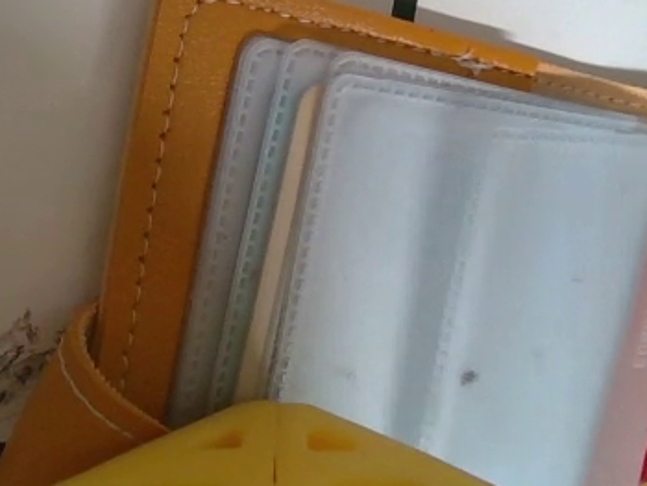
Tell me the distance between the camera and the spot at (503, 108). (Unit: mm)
99 mm

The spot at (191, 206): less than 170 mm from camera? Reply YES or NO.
YES

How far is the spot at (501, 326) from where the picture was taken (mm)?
109 mm

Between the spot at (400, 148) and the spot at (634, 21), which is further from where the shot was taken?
The spot at (634, 21)

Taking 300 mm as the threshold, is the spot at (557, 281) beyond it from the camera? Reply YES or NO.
NO

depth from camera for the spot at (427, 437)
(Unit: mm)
108 mm

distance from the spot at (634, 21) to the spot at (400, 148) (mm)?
57 mm

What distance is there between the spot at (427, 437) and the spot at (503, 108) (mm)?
47 mm

